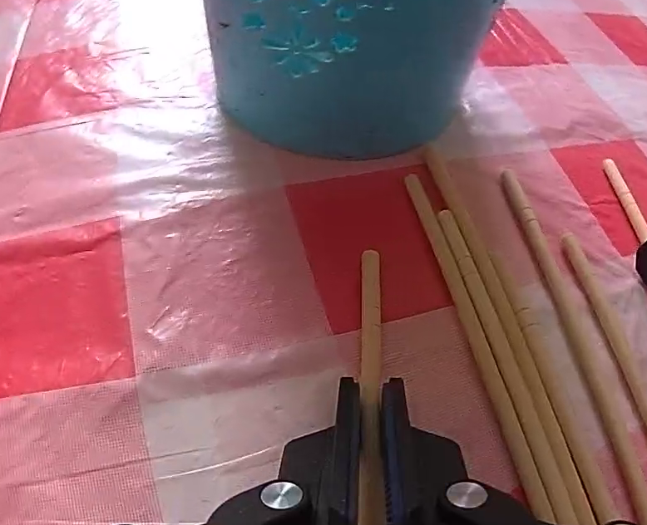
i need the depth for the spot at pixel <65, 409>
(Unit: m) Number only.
0.120
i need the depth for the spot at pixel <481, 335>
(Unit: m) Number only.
0.143
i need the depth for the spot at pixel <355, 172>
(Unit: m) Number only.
0.177
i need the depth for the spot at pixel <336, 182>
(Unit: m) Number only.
0.173
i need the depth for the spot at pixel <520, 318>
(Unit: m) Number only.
0.147
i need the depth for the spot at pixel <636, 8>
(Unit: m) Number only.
0.288
